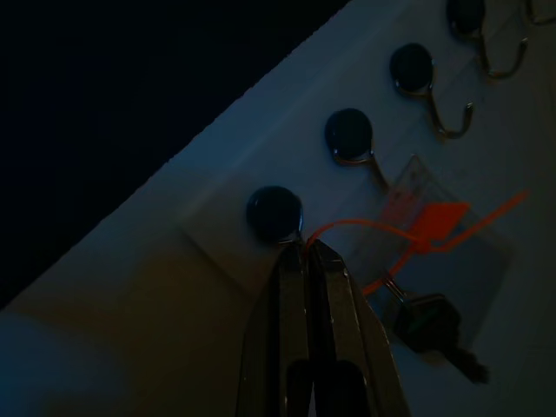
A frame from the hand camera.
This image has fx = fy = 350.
Q: At what distance from the camera does the spot at pixel (400, 188) appear?
A: 31.3 centimetres
B: 14.4 centimetres
A: B
Q: please estimate depth for the spot at pixel (290, 162)
A: 12.3 centimetres
B: 7.4 centimetres
A: A
Q: Can you tell how far the spot at pixel (453, 29) is from the camera?
A: 29.9 centimetres
B: 8.1 centimetres
C: 15.6 centimetres
D: 57.5 centimetres
A: C
Q: how far away is the spot at pixel (397, 292) from the spot at pixel (347, 254)
A: 4.1 centimetres
B: 2.4 centimetres
A: B
Q: Based on this photo, what's the distance between the spot at pixel (255, 128) and the spot at pixel (279, 162), in cm?
A: 1.4 centimetres
Q: What's the distance to the spot at pixel (255, 128) from the camera position?
A: 4.3 centimetres
B: 19.7 centimetres
C: 7.2 centimetres
D: 11.9 centimetres
A: D
